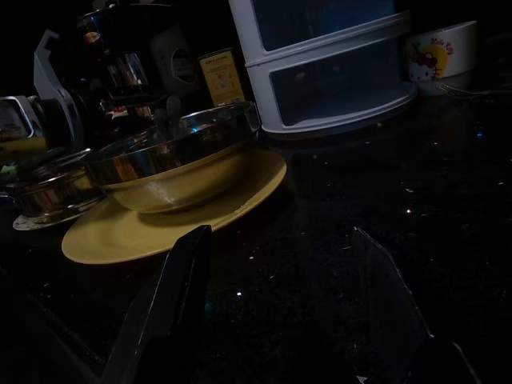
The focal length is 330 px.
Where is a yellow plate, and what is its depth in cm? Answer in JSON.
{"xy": [113, 234], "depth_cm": 29.1}
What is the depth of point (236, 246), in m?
0.229
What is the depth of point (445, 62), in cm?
42.3
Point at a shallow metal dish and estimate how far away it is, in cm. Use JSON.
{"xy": [152, 176], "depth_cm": 24.3}
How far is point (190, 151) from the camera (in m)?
0.238
